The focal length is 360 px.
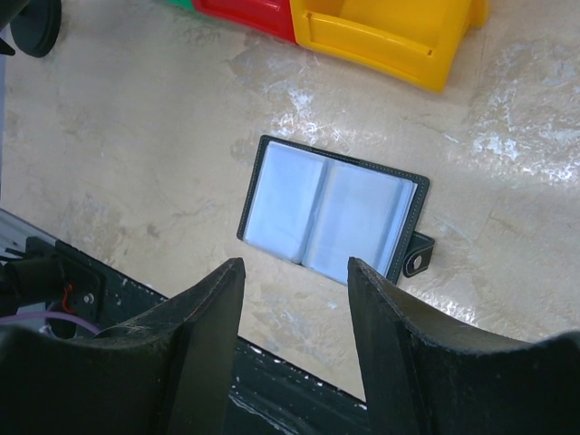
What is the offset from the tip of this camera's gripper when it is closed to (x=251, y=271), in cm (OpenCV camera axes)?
(-4.4, 3.0, 20.4)

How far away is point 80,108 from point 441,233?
1.593 feet

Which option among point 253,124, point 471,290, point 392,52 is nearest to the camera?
point 392,52

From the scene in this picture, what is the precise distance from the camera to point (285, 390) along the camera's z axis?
0.34 metres

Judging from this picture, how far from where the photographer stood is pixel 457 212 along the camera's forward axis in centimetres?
25.7

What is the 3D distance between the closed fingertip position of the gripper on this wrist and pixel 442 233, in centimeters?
15.8

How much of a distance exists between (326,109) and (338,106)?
0.035ft

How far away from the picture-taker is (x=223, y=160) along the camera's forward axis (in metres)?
0.36

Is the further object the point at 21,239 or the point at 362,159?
the point at 21,239

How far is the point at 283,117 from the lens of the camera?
1.061ft

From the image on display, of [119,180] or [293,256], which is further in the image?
[119,180]

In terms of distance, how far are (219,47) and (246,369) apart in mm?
325

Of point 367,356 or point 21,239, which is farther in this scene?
point 21,239

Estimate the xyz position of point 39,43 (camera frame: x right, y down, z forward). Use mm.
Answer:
(-362, -253, 495)

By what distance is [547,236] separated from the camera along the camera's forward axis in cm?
23.1

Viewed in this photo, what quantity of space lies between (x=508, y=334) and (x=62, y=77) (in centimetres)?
60.8

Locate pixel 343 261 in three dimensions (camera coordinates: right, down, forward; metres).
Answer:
(0.037, 0.031, 0.293)

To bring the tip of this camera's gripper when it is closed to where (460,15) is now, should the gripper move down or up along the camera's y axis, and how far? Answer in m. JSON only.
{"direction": "up", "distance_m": 0.129}

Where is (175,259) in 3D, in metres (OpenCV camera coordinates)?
(-0.139, 0.042, 0.406)

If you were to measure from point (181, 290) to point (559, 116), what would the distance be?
0.38 m

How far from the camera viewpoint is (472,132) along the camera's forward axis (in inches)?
9.78

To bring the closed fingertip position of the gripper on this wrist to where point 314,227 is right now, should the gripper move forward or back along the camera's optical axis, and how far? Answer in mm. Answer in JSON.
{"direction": "forward", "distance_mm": 154}

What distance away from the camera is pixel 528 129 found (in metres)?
0.23

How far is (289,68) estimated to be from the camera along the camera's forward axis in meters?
0.32

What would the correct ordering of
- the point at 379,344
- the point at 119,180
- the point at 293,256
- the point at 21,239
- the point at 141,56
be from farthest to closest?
the point at 21,239
the point at 119,180
the point at 141,56
the point at 293,256
the point at 379,344

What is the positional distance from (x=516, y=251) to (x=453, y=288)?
0.05 metres

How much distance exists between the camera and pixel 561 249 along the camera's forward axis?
22.8 cm
